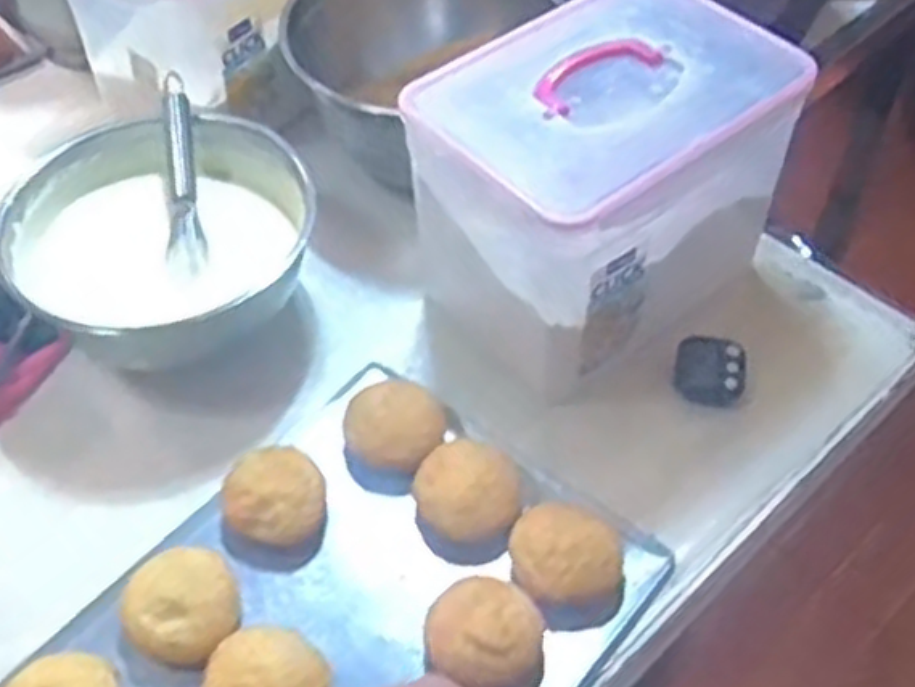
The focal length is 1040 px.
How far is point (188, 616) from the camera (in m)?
0.755
